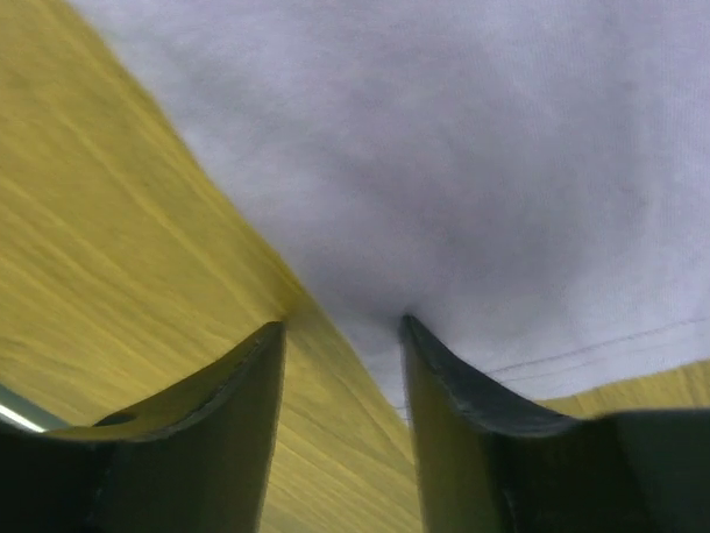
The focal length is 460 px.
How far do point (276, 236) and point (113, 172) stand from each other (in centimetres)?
4.7

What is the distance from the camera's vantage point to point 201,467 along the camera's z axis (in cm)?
7.4

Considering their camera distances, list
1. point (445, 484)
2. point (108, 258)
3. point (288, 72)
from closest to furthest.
point (445, 484), point (288, 72), point (108, 258)

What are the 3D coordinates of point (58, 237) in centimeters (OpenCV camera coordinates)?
(-9.1, -0.9, 14.1)

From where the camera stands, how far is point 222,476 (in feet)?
0.28

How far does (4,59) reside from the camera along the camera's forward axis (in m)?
0.11

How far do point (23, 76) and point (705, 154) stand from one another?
165 millimetres

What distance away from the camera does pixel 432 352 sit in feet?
0.36

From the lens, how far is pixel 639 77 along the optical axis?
0.327 ft

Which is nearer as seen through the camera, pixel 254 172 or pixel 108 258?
pixel 254 172

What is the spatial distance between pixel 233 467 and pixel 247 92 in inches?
3.27

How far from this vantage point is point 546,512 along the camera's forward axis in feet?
0.15

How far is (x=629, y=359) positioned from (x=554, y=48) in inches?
4.25

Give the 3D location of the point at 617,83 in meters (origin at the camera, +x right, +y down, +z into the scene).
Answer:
(0.058, -0.041, 0.101)

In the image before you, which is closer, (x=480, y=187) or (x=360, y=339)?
(x=480, y=187)

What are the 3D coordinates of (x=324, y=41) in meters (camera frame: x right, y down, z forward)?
(-0.007, -0.049, 0.101)

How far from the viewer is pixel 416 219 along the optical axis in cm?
12.7

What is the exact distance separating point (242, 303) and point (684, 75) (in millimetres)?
132

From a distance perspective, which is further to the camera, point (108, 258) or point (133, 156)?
point (108, 258)

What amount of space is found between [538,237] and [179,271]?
108 millimetres

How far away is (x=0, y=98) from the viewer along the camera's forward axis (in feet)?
0.38

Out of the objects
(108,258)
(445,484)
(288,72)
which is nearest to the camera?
(445,484)

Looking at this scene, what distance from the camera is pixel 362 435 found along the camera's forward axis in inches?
7.63
